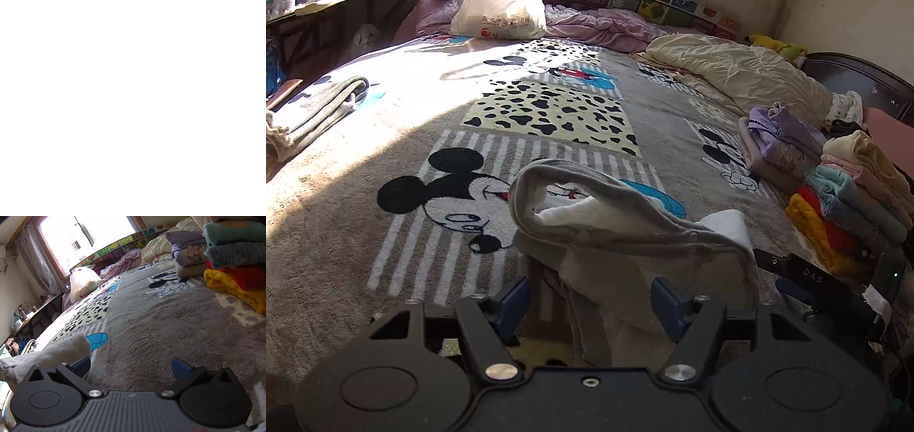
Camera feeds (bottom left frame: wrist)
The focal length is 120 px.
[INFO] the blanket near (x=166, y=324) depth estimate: 21.6cm
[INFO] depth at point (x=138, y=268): 94.6cm
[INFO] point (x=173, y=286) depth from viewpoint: 34.1cm
